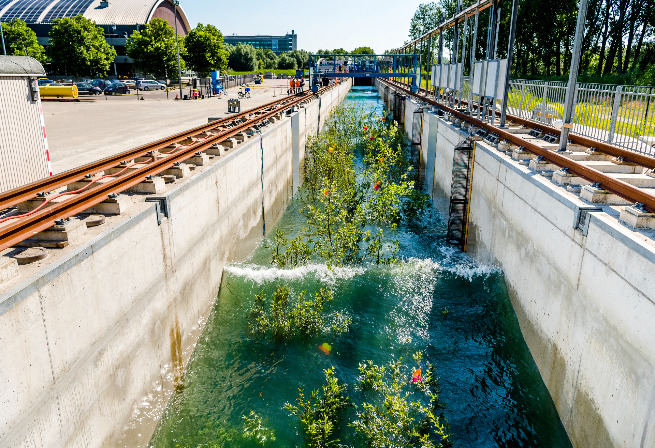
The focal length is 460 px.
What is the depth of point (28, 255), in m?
4.10
